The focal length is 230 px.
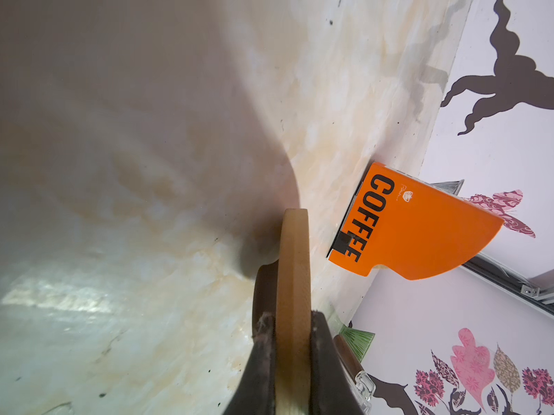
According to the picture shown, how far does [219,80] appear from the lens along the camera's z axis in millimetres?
78

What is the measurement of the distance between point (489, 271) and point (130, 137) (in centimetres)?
105.2

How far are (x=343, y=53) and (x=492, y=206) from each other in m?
0.708

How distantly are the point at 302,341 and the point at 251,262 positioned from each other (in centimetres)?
7.1

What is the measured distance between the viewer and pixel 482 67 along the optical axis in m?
0.356

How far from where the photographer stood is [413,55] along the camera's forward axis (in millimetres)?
200

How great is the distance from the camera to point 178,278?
0.106 metres

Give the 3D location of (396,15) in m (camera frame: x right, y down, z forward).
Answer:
(0.081, -0.121, 0.146)

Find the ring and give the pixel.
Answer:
[292, 287]

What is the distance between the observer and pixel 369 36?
0.134m

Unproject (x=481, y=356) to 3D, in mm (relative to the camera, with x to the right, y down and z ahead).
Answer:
(623, 423, 689)

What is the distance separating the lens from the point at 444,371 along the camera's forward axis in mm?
703

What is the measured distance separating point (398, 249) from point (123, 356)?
21.7 centimetres

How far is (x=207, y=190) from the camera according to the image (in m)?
0.096

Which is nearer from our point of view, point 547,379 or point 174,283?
point 174,283

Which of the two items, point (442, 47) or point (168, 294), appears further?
point (442, 47)

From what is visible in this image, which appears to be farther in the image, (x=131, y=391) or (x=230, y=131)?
(x=131, y=391)

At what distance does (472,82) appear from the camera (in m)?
0.381
